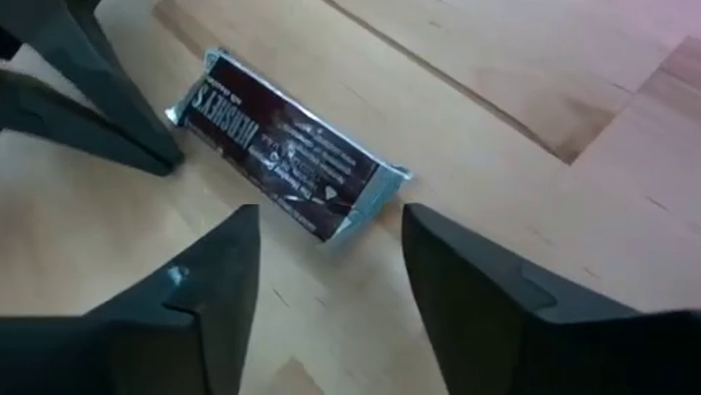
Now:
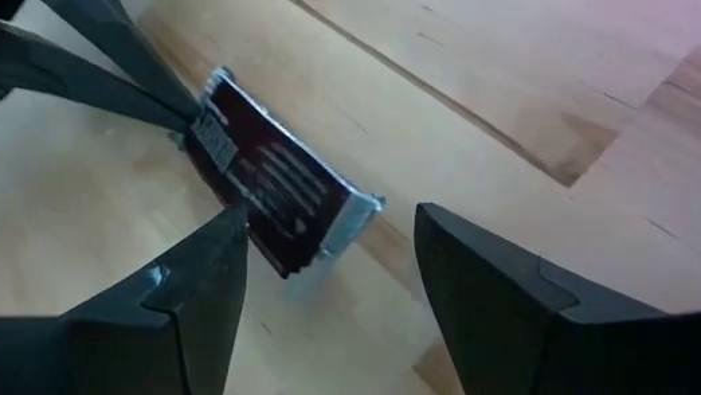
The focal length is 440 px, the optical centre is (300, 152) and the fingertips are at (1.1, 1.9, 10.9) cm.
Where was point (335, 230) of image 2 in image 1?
[365, 196]
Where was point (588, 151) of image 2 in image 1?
[587, 131]
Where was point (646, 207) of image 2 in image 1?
[644, 186]
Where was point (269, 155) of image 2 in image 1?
[291, 132]
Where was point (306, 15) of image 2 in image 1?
[321, 2]
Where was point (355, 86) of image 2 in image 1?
[369, 70]
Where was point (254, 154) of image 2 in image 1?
[276, 131]
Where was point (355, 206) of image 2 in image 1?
[383, 175]
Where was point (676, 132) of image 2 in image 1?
[668, 114]
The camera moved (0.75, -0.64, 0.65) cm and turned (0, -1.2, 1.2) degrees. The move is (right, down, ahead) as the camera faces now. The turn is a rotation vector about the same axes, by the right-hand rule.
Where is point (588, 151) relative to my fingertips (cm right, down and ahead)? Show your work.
In image 1: (587, 131)
Lens distortion: small
With the camera's turn undone = (587, 131) rotated by (0, 1.2, -1.2) degrees = (600, 125)
Shift in y = 125 − 151 = -26 px
Pixels from centre = 125 − 152 = -27 px
Depth = (focal length × move down − pixels from centre × move ahead) ÷ shift = (440 × (-0.64) − (-27) × 0.65) ÷ (-26) = (-281.6 − (-17.55)) ÷ (-26) = -264.05 ÷ (-26) = 10.2 cm
Right of the camera = (x − centre x) × depth ÷ focal length = (588 − 300) × 10.2 ÷ 440 = 6.7 cm
Down from the camera = (y − centre y) × depth ÷ focal length = (151 − 152) × 10.2 ÷ 440 = 0.0 cm
From the fingertips = (right, down, depth) − fingertips = (6.7, 0.0, 10.2) − (1.1, 1.9, 10.9) = (5.6, -1.9, -0.7) cm
Would the fingertips close on that exact spot? no
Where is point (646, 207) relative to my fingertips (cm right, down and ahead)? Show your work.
In image 1: (644, 186)
Lens distortion: small
With the camera's turn undone = (644, 186) rotated by (0, 1.2, -1.2) degrees = (660, 179)
Shift in y = 179 − 207 = -28 px
Pixels from centre = 179 − 152 = 27 px
Depth = (focal length × move down − pixels from centre × move ahead) ÷ shift = (440 × (-0.64) − 27 × 0.65) ÷ (-28) = (-281.6 − 17.55) ÷ (-28) = -299.15 ÷ (-28) = 10.7 cm
Right of the camera ≈ 8.6 cm
Down from the camera ≈ 1.4 cm
From the fingertips = (right, down, depth) − fingertips = (8.6, 1.4, 10.7) − (1.1, 1.9, 10.9) = (7.5, -0.5, -0.2) cm
Would the fingertips close on that exact spot? no
